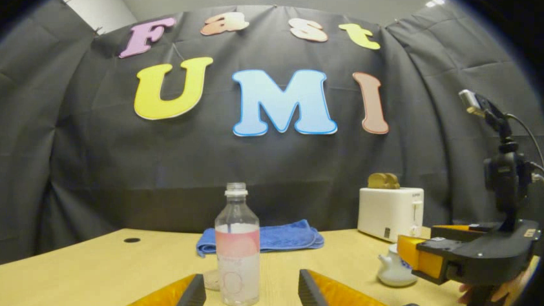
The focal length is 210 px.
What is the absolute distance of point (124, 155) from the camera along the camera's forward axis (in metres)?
0.666

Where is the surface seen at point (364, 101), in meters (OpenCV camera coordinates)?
(0.396, -0.260, 0.800)

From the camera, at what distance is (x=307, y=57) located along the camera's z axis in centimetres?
84.9

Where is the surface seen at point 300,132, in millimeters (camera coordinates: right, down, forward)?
(106, -86, 751)

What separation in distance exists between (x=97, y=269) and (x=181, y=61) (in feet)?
3.069

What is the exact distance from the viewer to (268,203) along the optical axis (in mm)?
704

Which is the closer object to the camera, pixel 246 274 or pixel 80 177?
pixel 246 274

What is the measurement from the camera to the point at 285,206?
27.85 inches

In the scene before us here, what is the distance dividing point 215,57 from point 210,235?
815 millimetres

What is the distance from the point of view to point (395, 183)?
56.4 cm

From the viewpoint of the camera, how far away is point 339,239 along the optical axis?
577 mm

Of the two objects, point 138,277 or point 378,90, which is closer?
point 138,277

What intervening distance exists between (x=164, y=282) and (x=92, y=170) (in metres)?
0.692

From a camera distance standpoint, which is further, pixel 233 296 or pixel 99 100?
pixel 99 100

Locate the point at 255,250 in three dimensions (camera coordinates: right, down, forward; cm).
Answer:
(-1.9, 14.8, 24.7)

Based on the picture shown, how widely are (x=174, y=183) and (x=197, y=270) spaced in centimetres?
41.8

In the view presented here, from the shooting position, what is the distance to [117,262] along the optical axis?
0.326 m

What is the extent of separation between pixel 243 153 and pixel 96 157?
63.7 cm

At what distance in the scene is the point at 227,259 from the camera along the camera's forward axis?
0.232 metres

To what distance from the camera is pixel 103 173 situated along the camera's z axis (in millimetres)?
637

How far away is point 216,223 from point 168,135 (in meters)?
0.583
